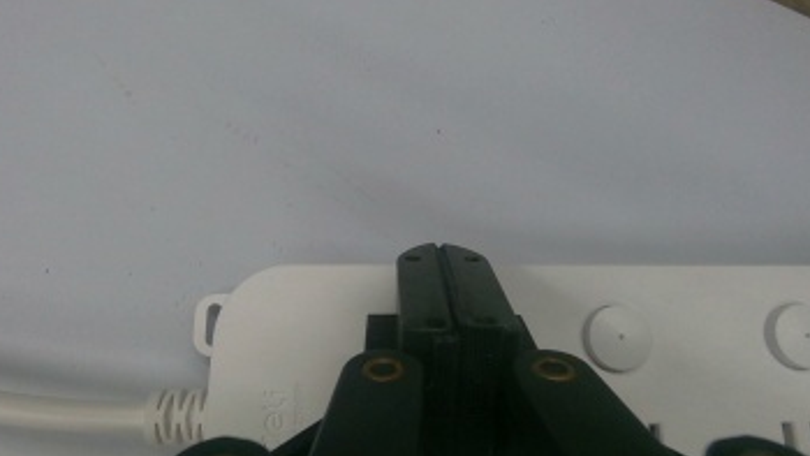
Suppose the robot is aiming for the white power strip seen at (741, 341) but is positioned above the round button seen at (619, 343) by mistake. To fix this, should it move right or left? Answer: right
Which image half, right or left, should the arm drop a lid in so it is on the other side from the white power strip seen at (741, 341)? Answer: left
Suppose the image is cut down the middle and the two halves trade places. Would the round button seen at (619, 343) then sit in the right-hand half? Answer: no
